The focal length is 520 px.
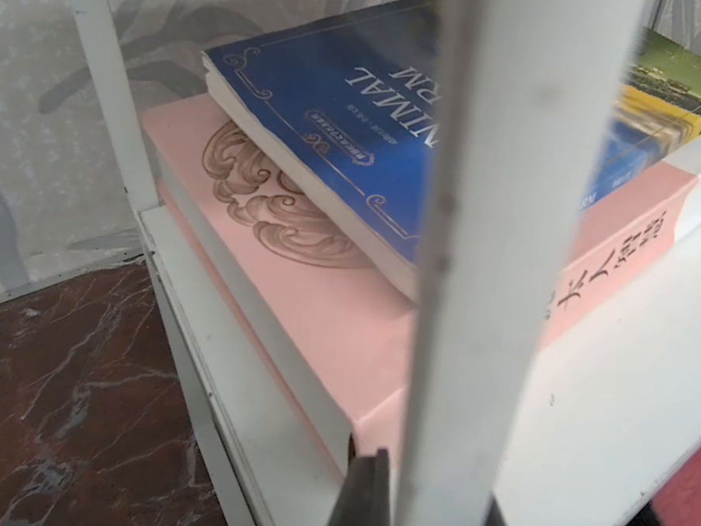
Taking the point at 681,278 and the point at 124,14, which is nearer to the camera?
the point at 681,278

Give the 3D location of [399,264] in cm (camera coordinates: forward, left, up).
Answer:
(14.8, -1.5, 0.0)

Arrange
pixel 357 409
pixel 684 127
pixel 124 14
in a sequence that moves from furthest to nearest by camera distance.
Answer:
1. pixel 124 14
2. pixel 684 127
3. pixel 357 409

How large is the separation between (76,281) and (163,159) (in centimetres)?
28.8

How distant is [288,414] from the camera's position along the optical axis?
0.180 meters

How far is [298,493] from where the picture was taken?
0.543ft

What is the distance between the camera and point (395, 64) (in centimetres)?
22.3

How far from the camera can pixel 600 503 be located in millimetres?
153

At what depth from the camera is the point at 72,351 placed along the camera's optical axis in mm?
417

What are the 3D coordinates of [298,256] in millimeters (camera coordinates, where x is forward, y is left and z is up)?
(175, 16, 3)

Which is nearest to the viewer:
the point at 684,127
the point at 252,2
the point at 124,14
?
the point at 684,127

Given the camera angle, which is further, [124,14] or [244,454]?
[124,14]

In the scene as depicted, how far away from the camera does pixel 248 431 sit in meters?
0.180

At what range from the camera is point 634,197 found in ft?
0.633

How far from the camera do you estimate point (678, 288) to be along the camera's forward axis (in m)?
0.210

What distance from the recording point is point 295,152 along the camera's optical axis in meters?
0.179

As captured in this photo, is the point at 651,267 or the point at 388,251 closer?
the point at 388,251

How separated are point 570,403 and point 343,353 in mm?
82

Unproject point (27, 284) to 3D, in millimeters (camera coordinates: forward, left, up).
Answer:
(474, 261, -12)

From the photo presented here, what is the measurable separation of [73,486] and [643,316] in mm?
329

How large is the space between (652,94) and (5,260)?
49.1cm

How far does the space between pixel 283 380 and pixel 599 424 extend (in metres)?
0.103

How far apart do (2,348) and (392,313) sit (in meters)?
0.371
